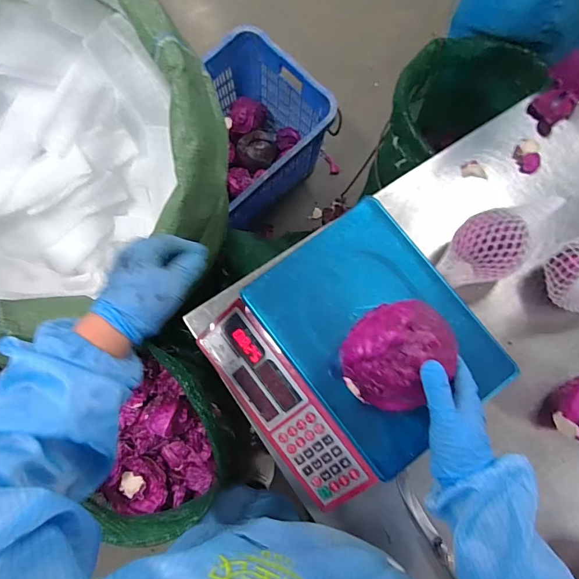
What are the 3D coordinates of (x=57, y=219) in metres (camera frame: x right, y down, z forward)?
(-0.402, -0.114, 0.697)

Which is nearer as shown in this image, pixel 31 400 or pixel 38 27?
pixel 31 400

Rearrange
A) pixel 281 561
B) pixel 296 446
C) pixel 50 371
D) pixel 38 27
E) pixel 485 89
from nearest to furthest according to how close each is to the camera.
pixel 281 561, pixel 50 371, pixel 296 446, pixel 38 27, pixel 485 89

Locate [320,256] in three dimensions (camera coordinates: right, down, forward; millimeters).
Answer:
(39, -37, 511)

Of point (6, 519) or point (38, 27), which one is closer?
point (6, 519)

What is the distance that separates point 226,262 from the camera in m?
0.992

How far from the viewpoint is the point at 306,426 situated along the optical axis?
49.4 cm

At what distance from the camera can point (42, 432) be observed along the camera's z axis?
290 mm

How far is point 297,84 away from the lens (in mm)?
1357

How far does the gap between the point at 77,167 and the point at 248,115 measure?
829mm

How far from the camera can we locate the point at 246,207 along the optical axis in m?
1.249

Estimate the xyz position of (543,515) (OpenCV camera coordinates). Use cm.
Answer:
(37.4, 33.5, 53.3)

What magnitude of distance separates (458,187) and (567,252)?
0.628 feet

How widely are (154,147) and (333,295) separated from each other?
41.8cm

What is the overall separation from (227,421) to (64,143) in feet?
1.879

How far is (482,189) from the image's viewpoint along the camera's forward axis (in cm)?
66.3

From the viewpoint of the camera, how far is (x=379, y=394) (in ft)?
1.248

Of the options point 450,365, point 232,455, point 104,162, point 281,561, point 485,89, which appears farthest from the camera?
point 485,89

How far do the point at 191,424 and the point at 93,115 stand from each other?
0.564 meters

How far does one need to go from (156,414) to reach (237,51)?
1193 millimetres

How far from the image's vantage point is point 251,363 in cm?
52.2

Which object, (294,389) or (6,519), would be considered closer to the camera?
(6,519)

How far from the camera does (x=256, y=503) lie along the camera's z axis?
74.9 centimetres
